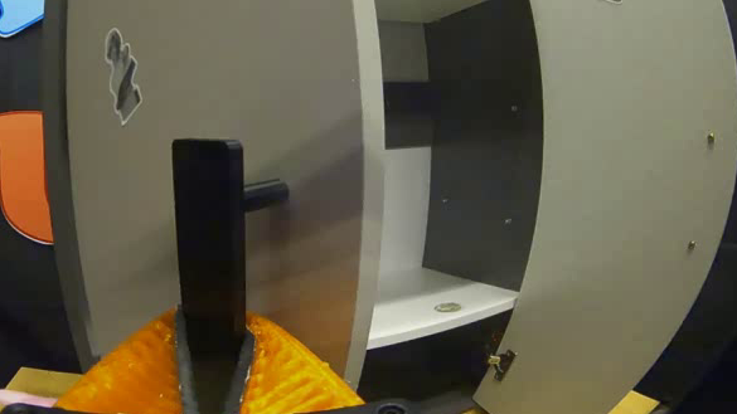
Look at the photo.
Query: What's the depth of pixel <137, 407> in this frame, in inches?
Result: Around 3 in
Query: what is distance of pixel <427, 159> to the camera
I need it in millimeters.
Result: Around 675 mm
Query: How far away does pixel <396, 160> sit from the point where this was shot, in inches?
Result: Around 25 in
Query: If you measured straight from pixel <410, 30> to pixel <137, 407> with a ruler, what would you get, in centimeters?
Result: Around 66 cm
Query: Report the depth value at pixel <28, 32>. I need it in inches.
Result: Around 19 in
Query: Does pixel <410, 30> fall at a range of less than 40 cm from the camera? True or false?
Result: False
